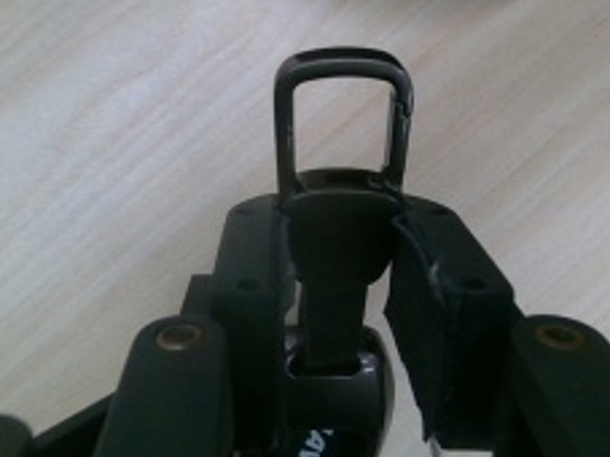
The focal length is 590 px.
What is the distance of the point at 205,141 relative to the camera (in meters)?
0.17

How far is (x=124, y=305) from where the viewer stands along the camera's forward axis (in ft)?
0.57

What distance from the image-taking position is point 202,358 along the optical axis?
0.221 ft

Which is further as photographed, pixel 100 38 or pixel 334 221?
pixel 100 38

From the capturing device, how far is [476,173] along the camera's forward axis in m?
0.19

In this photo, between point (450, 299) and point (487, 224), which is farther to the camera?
point (487, 224)

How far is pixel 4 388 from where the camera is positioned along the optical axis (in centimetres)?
17.2

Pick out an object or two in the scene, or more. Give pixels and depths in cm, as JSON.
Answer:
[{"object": "carabiner clip", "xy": [345, 114], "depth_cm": 18.1}]

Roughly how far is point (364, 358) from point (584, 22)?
141mm

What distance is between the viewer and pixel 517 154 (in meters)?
0.19

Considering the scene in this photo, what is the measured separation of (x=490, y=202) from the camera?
0.19m

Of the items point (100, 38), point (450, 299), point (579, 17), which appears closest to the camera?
point (450, 299)

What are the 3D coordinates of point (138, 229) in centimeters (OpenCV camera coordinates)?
(-5.0, 0.0, 17.4)

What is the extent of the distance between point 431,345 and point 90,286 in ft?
0.40

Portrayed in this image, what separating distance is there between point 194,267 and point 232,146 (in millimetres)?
39

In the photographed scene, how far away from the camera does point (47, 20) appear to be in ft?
0.54

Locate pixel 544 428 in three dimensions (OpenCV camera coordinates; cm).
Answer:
(2.5, 2.1, 6.3)
